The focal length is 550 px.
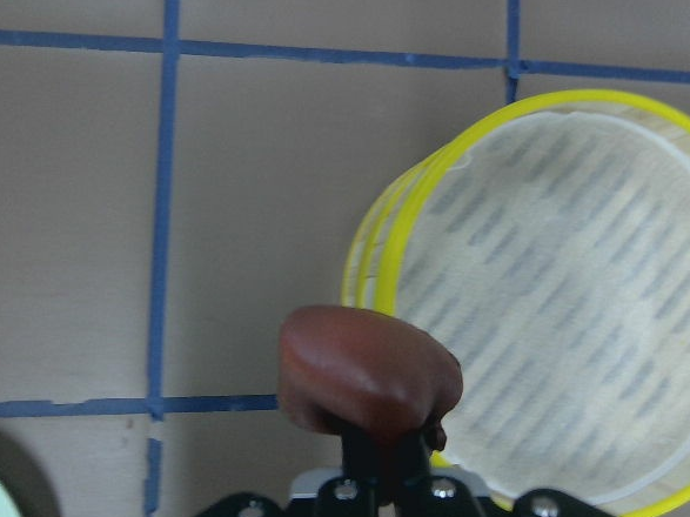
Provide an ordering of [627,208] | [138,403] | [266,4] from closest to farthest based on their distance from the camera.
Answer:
1. [627,208]
2. [138,403]
3. [266,4]

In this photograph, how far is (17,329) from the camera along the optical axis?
0.341 metres

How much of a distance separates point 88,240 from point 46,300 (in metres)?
0.046

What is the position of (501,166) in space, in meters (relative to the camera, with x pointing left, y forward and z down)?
(-0.085, 0.299, -0.050)

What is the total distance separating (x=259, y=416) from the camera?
0.362 m

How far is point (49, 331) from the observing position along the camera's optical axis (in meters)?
0.344

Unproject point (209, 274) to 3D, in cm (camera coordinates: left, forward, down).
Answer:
(9.0, 36.1, 1.1)

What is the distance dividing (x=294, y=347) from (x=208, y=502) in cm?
26.2

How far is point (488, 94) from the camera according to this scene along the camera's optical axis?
1.307 ft

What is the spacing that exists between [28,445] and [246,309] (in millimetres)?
158

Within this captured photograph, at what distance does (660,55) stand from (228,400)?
41.1cm

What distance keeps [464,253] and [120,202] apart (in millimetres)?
222

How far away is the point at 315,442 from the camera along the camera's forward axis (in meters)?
0.367

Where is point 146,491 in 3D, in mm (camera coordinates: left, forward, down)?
(127, 348, 149)

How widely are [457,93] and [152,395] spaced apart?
29.6 cm

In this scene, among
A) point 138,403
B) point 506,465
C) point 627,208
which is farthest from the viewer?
point 138,403

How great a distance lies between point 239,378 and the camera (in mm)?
361

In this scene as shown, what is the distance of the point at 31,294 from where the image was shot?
0.343 meters

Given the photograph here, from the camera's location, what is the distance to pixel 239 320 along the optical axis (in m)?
0.363

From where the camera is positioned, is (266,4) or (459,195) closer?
(459,195)

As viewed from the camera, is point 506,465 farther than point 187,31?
No

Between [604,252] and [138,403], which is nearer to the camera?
[604,252]

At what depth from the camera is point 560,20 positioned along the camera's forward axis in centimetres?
41.0
